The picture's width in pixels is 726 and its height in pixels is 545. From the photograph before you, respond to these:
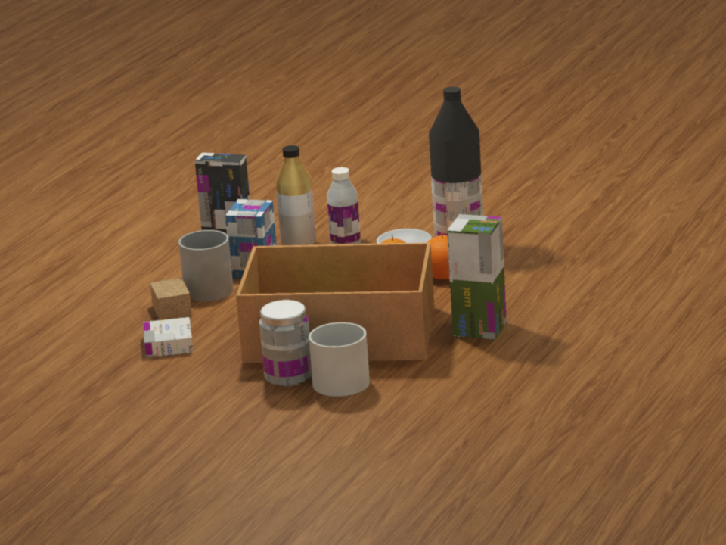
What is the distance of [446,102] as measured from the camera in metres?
4.000

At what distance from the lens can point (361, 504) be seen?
3.332m

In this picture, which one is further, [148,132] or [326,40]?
[326,40]

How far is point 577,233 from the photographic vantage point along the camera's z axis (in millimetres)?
4182

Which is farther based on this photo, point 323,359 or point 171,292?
point 171,292

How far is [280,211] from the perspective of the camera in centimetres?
415.2

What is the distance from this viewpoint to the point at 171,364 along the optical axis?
3.795 metres

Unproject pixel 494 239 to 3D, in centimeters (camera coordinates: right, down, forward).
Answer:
(21.2, -5.3, 374.8)

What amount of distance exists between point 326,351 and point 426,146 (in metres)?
1.095

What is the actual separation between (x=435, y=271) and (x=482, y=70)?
112.8 centimetres

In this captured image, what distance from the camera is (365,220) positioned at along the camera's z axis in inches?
169.37

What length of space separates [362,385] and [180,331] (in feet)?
1.182

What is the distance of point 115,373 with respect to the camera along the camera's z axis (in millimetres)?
3778

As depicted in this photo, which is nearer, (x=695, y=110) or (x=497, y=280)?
(x=497, y=280)

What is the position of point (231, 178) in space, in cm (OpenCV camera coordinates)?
(-23.3, -16.7, 413.2)

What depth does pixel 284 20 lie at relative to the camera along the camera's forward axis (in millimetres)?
5459

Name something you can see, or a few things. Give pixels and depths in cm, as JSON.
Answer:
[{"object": "bottle", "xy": [295, 200], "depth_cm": 413.0}]

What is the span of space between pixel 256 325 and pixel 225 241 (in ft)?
0.964
